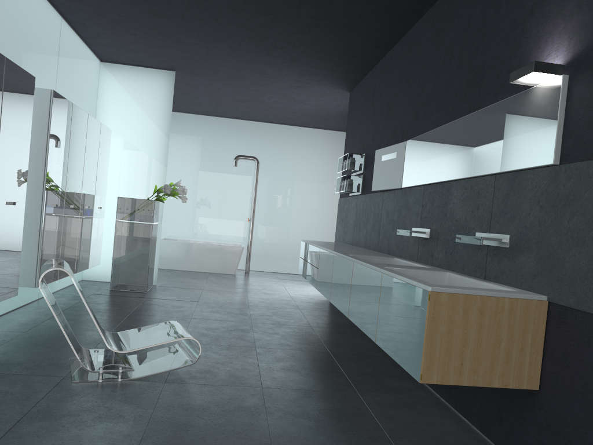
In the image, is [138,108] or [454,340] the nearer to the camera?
[454,340]

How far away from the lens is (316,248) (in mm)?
6894

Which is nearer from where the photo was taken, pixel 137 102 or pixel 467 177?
pixel 467 177

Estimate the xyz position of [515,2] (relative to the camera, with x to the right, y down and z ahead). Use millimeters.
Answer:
(1592, -1682, 3739)

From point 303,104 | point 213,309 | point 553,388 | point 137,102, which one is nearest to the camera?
point 553,388

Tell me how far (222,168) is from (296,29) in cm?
673

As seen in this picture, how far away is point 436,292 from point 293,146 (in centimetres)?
1052

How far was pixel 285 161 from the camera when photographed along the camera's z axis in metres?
13.1

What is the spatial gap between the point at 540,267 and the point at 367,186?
4.47 meters

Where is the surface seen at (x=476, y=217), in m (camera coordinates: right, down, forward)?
(1.40, -0.13, 3.99)

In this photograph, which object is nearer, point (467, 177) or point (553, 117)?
point (553, 117)

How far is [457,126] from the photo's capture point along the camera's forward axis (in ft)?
14.6

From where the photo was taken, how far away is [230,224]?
511 inches

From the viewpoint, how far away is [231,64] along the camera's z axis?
27.0 ft

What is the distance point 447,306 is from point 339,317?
189 inches

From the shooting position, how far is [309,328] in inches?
263

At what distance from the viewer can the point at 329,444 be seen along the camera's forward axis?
10.7 feet

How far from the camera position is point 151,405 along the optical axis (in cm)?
360

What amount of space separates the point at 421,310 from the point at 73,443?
7.02ft

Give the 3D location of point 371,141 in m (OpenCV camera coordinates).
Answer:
(1.09, -1.35, 7.48)

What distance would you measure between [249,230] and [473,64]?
8483mm

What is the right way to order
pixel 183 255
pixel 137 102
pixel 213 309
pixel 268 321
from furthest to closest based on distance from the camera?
pixel 183 255, pixel 137 102, pixel 213 309, pixel 268 321

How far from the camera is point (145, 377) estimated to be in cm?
412
